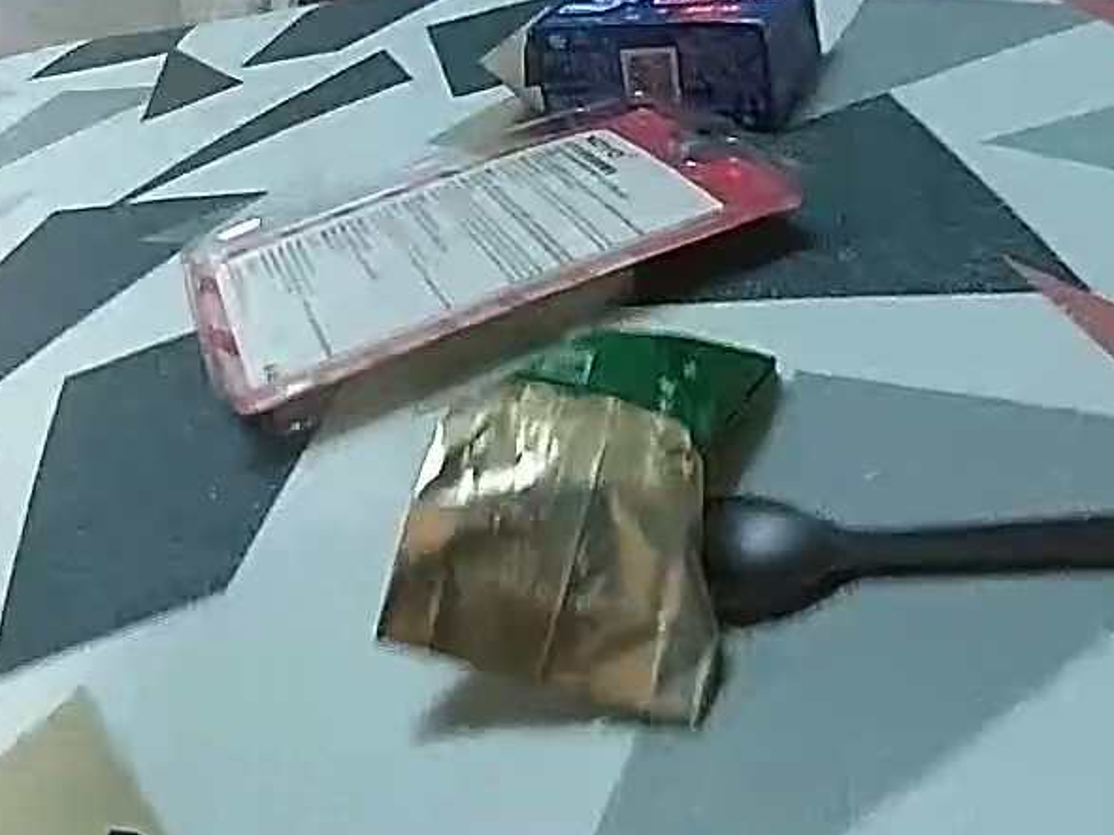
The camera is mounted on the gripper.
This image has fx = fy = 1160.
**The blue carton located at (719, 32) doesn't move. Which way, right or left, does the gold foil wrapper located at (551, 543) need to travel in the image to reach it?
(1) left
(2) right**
2

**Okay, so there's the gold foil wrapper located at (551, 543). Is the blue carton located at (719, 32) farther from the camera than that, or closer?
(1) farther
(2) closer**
1

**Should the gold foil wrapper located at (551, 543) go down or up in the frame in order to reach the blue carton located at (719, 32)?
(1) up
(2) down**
1

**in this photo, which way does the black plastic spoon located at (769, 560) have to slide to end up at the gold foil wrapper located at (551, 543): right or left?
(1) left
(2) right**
1

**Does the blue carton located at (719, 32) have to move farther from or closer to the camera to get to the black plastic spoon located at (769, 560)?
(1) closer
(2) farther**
1

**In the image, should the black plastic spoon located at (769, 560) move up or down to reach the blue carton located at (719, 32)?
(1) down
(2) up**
2

